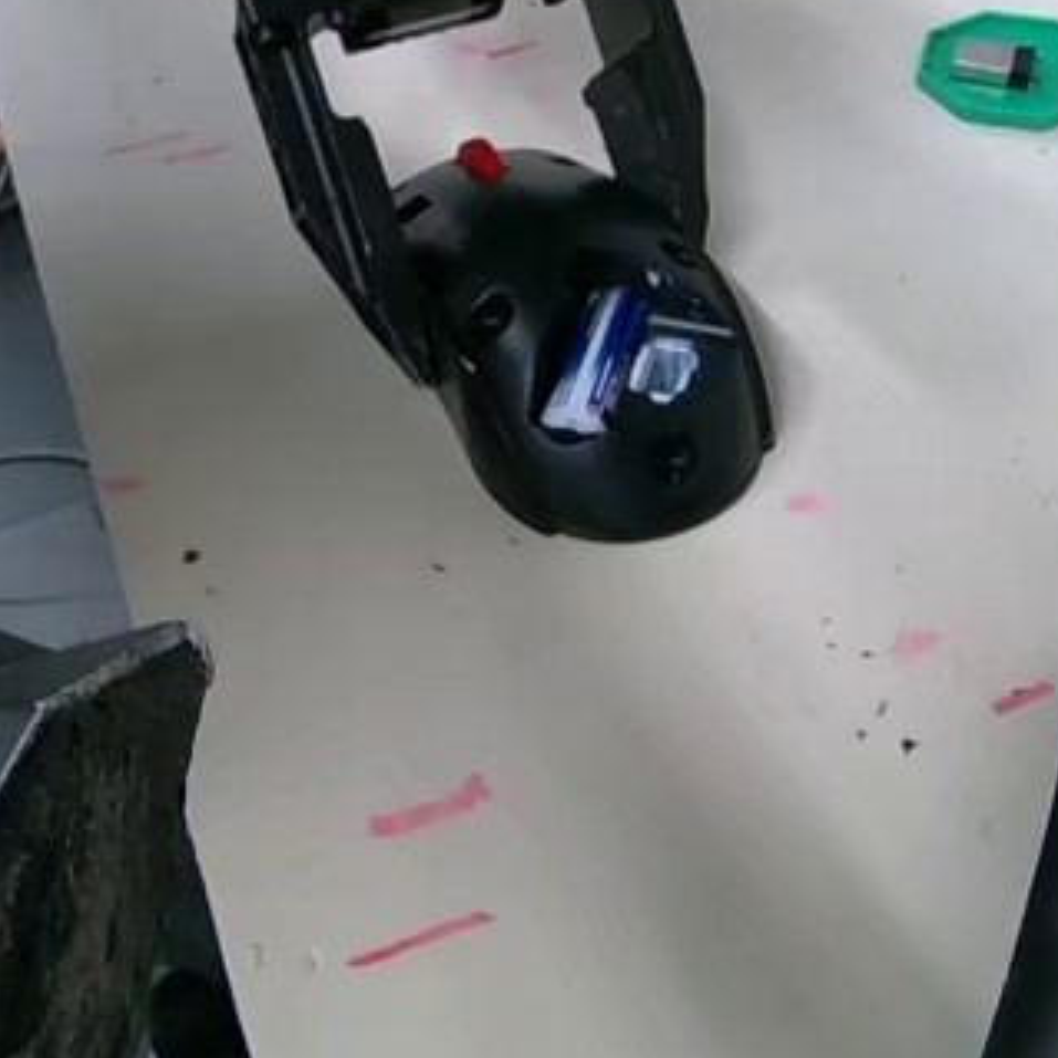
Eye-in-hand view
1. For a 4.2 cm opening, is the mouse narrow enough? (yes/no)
No
